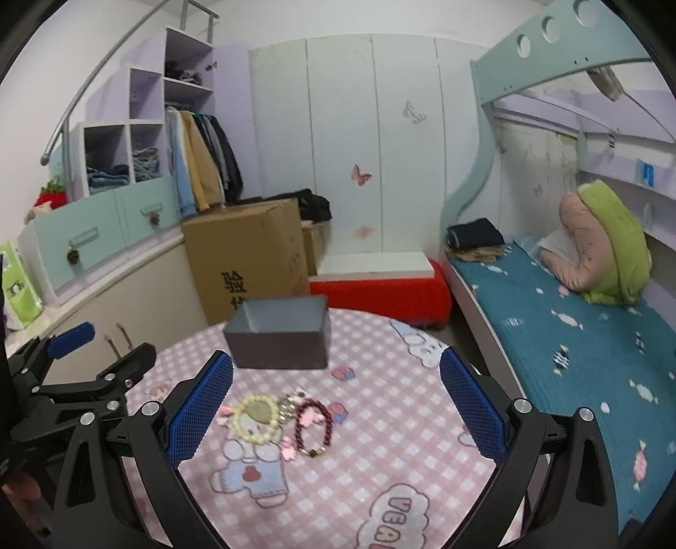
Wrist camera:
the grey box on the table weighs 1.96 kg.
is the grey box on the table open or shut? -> open
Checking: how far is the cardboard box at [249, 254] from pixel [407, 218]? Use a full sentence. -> The actual distance between the cardboard box at [249, 254] and pixel [407, 218] is close to 1.028 meters.
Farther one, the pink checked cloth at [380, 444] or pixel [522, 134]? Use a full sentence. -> Between pixel [522, 134] and the pink checked cloth at [380, 444], the one that lies farther from the camera is pixel [522, 134].
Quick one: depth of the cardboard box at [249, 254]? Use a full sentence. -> The cardboard box at [249, 254] is at a depth of 0.977 meters.
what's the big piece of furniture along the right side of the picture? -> a bed
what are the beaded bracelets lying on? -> a pink checked tablecloth
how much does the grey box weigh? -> the grey box weighs 1.96 kg.
